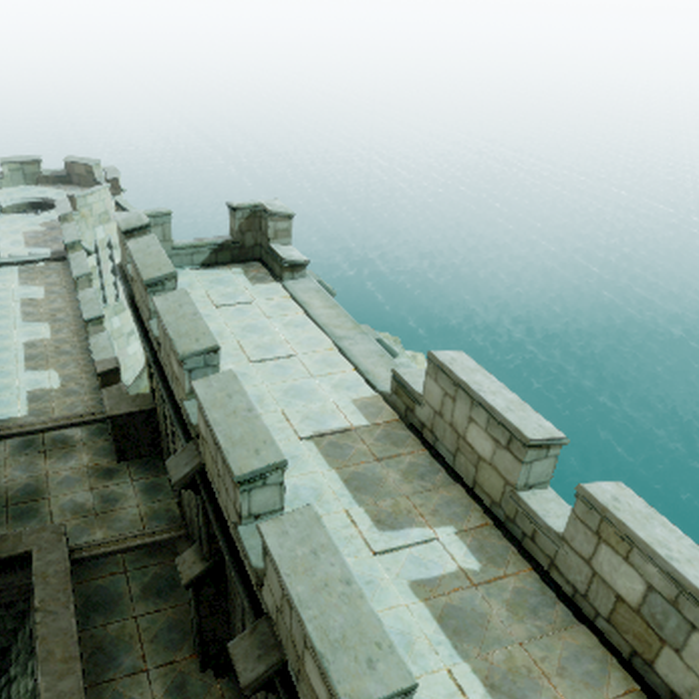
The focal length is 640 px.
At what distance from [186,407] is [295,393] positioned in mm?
2145

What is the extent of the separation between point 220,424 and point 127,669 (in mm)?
6395

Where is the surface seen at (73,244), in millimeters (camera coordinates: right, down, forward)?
(-11268, -4154, 26190)

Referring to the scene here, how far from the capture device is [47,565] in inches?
479

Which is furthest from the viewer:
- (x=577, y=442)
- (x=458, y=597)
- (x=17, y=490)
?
(x=577, y=442)

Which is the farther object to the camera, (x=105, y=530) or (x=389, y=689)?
(x=105, y=530)

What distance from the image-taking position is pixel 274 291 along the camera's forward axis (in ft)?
48.9

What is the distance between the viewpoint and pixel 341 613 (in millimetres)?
5319

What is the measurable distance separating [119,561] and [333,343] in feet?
21.9

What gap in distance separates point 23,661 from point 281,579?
30.1 ft

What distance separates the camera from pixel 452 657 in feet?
21.5

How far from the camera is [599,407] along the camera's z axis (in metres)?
61.6

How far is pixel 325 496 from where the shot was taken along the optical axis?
8683 millimetres

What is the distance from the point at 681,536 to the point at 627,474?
5213 centimetres

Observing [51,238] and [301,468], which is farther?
[51,238]

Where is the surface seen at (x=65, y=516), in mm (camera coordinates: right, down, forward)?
(-6726, 3937, 14258)

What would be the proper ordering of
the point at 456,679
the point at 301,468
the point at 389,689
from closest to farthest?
the point at 389,689
the point at 456,679
the point at 301,468

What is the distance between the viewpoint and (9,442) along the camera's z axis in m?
16.6

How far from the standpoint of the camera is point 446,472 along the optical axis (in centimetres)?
943

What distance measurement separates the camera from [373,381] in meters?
11.5

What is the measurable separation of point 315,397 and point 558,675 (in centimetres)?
588

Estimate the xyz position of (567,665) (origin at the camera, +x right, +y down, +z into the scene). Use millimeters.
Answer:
(2275, 3328, 6570)

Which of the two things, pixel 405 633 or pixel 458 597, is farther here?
pixel 458 597
